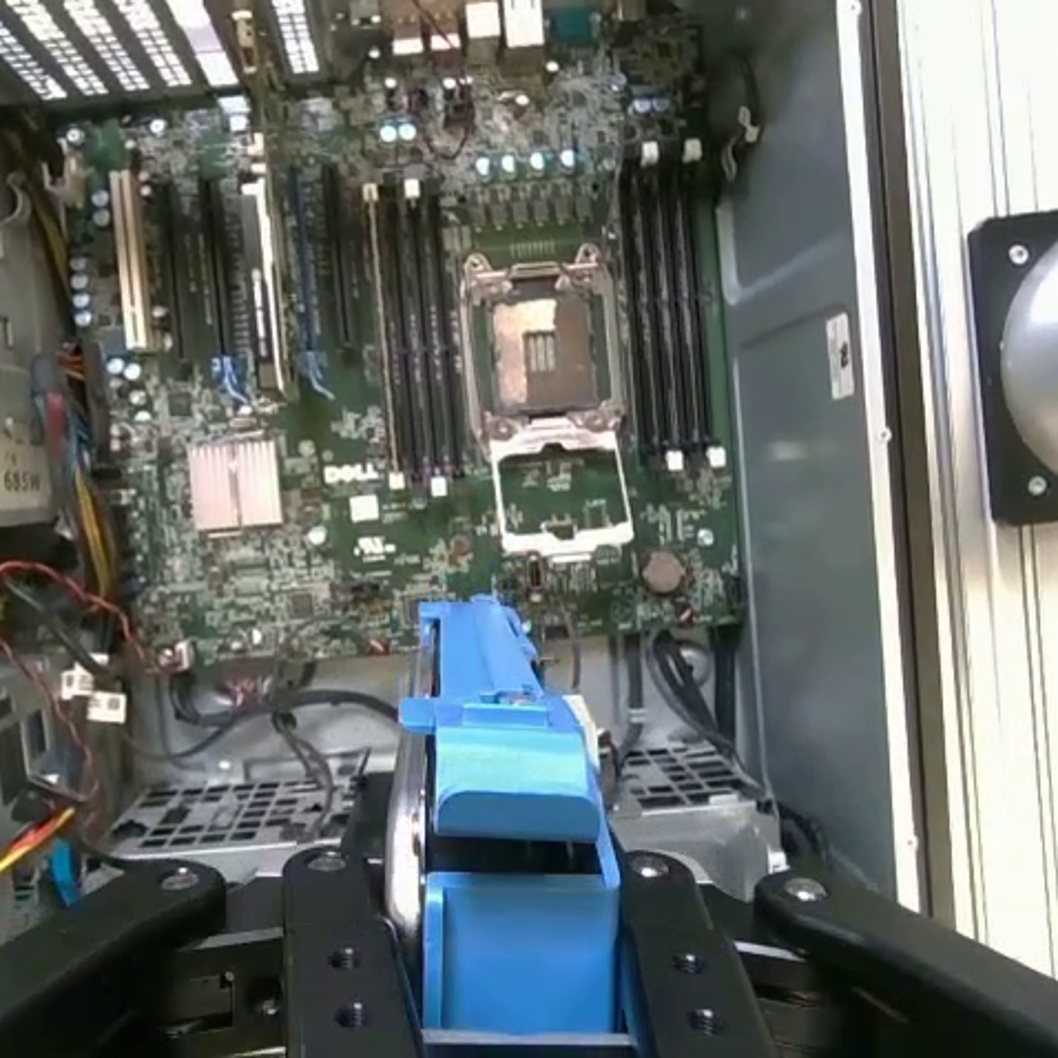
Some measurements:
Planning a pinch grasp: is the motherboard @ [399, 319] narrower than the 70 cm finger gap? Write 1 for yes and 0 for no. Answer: 1
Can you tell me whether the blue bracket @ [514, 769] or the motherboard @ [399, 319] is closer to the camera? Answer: That would be the blue bracket.
